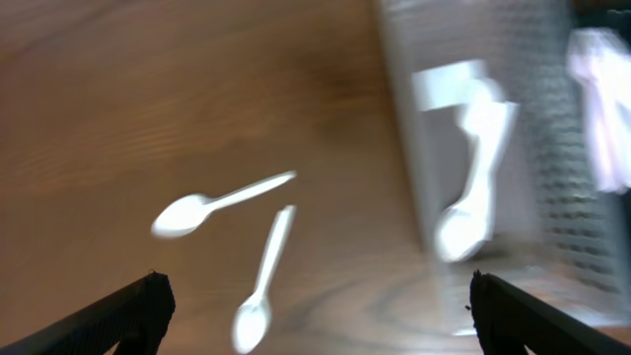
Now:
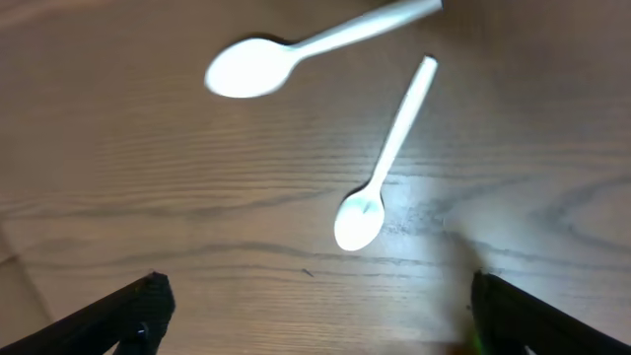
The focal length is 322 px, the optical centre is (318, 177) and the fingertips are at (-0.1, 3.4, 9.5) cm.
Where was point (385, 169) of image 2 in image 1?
[264, 281]
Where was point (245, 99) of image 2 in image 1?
[174, 238]
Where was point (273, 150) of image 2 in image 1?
[190, 273]
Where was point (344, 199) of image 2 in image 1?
[237, 308]
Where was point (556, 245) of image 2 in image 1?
[386, 332]
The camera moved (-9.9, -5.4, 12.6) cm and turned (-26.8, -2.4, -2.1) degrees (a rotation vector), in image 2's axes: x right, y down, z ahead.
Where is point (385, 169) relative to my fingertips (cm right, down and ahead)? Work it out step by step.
Same point in image 1: (264, 281)
Lens distortion: small
Corrected for the turn = (264, 281) rotated by (26.8, 2.4, 2.1) degrees = (279, 125)
Parallax in x = 279 - 385 = -106 px
Pixels from centre = 279 - 318 = -39 px
Depth = (focal length × move right - pixels from centre × move ahead) / parallax = (322 × (-9.9) - (-39) × 12.6) / (-106) = (-3187.8 - (-491.4)) / (-106) = -2696.4 / (-106) = 25.4 cm
Right of the camera = (x - centre x) × depth / focal length = (385 - 318) × 25.4 / 322 = 5.3 cm
Down from the camera = (y - centre y) × depth / focal length = (169 - 177) × 25.4 / 322 = -0.6 cm
From the fingertips = (right, down, depth) - fingertips = (5.3, -0.6, 25.4) - (-0.1, 3.4, 9.5) = (5.4, -4.0, 15.9) cm
Between the fingers? no
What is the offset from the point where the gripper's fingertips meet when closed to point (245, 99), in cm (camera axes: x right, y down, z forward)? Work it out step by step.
Same point in image 1: (174, 238)
Lens distortion: small
Corrected for the turn = (174, 238) rotated by (26.8, 2.4, 2.1) degrees = (187, 79)
Parallax in x = 187 - 245 = -58 px
Pixels from centre = 187 - 318 = -131 px
Depth = (focal length × move right - pixels from centre × move ahead) / parallax = (322 × (-9.9) - (-131) × 12.6) / (-58) = (-3187.8 - (-1650.6)) / (-58) = -1537.2 / (-58) = 26.5 cm
Right of the camera = (x - centre x) × depth / focal length = (245 - 318) × 26.5 / 322 = -6.0 cm
Down from the camera = (y - centre y) × depth / focal length = (99 - 177) × 26.5 / 322 = -6.4 cm
From the fingertips = (right, down, depth) - fingertips = (-6.0, -6.4, 26.5) - (-0.1, 3.4, 9.5) = (-5.9, -9.8, 17.0) cm
Between the fingers? no
